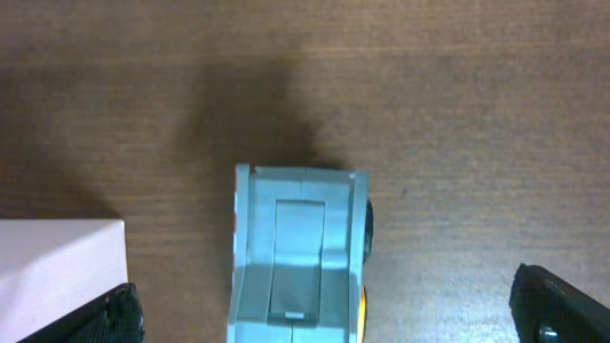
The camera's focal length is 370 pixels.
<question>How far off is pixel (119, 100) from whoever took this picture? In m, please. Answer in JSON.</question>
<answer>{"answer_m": 0.195}</answer>
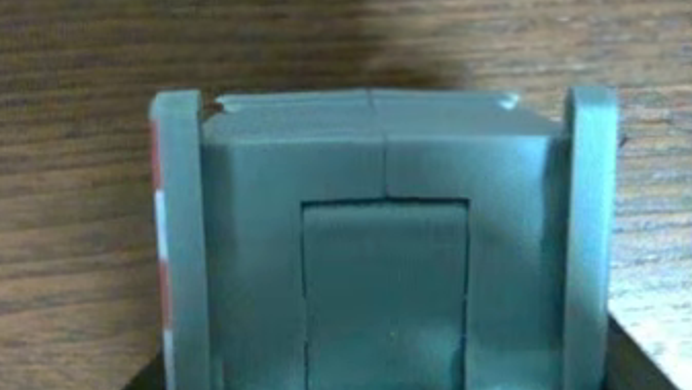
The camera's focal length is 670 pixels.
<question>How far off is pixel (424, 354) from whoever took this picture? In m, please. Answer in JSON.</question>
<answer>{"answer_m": 0.081}</answer>
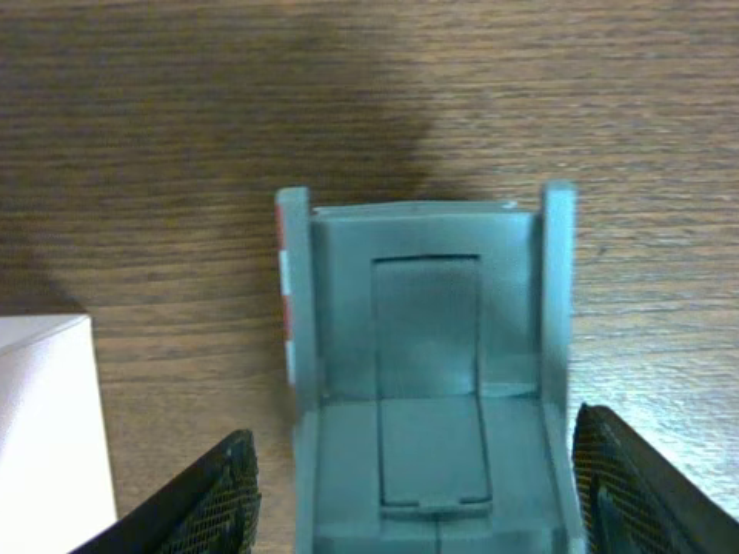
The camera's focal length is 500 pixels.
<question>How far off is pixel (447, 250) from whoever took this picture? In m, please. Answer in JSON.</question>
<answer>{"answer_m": 0.086}</answer>
